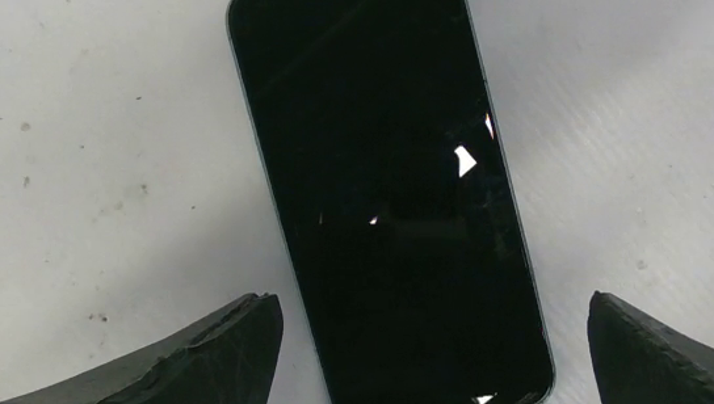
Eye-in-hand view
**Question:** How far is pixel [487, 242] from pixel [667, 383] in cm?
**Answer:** 8.6

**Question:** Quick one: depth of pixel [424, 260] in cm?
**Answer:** 17.5

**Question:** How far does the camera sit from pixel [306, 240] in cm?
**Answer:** 17.7

